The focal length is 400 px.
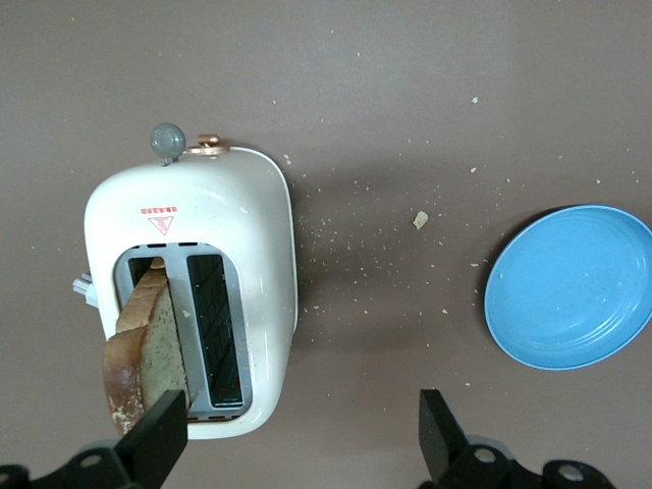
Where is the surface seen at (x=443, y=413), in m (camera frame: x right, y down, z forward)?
(0.037, 0.054, 0.128)

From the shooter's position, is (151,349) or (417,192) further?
(417,192)

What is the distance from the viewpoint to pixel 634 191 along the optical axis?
1.382ft

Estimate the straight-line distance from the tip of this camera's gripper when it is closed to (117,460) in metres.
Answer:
0.076

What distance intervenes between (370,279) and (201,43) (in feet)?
0.974

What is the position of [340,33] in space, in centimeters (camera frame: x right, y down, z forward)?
(1.1, -20.6, 37.4)

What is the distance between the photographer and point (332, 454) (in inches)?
20.86

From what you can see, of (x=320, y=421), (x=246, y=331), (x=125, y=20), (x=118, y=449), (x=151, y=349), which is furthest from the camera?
(x=320, y=421)

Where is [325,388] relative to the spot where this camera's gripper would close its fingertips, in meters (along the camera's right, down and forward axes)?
(0.005, 0.114, 0.333)

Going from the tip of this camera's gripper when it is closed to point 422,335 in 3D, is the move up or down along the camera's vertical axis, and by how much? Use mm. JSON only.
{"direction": "down", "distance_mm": 42}

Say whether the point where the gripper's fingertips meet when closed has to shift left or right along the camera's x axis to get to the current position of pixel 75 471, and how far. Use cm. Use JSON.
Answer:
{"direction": "left", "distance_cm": 5.4}

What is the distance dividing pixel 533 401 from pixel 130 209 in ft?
1.690

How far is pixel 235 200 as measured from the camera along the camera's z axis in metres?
0.266

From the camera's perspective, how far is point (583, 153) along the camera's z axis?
1.341 ft

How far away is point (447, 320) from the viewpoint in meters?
0.468

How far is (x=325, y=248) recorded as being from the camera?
1.441 ft

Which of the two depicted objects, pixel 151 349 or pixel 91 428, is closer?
pixel 151 349

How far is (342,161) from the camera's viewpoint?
0.410 meters

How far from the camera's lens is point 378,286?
454mm

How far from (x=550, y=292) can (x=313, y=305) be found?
275 mm

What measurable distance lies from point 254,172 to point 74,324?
0.324 metres

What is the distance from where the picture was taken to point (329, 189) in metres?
0.419

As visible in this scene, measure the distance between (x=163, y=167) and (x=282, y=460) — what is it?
0.439 meters

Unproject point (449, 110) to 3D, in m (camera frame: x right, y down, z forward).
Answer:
(0.121, -0.139, 0.395)

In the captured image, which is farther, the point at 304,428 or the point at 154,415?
the point at 304,428

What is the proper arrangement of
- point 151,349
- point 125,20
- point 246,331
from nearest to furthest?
point 151,349
point 246,331
point 125,20
